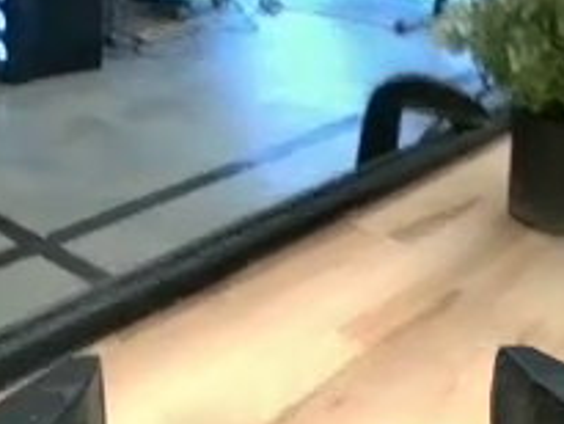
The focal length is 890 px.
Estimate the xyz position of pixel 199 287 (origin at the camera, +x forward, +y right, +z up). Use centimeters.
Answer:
(47.6, -4.5, -4.1)

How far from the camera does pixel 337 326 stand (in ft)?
1.510

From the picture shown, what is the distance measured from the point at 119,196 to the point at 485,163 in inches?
75.32

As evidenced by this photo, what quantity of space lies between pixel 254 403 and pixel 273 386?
16mm

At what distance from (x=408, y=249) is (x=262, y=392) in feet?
0.595

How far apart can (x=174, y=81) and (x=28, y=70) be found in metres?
0.566

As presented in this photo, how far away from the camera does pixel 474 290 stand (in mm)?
510

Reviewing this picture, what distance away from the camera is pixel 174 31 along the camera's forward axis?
4.172 meters

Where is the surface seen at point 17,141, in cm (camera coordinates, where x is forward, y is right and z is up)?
(283.2, -85.9, 22.6)

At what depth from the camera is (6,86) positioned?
3309 mm

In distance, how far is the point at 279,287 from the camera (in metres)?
0.490

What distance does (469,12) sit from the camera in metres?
0.549

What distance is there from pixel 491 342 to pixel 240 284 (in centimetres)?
13.4

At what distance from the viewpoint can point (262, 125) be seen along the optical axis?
3.170m

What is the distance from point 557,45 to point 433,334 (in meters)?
0.185

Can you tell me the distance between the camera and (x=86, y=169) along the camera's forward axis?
267.3cm

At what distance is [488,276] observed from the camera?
0.530m

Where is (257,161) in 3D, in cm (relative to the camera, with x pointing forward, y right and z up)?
(286.6, -8.7, 16.1)
